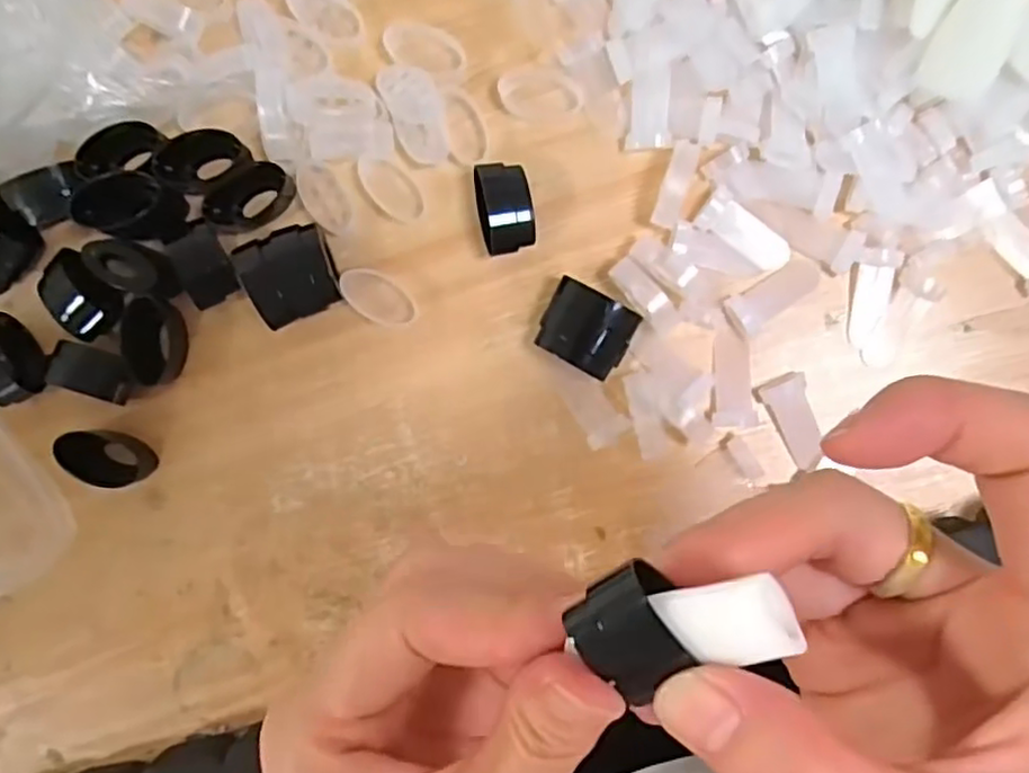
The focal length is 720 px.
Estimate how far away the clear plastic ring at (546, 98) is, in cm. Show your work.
Edges: (498, 97), (583, 91)
Actual size ≈ 3.3 cm
Size in pixels = √((583 - 498)² + (97 - 91)²) = 85 px
Distance = focal length · actual size / size in pixels = 720 · 3.3 / 85 = 28.0 cm
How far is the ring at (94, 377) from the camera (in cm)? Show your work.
Edges: (48, 358), (131, 383)
Actual size ≈ 3.4 cm
Size in pixels = √((131 - 48)² + (383 - 358)²) = 87 px
Distance = focal length · actual size / size in pixels = 720 · 3.4 / 87 = 28.1 cm
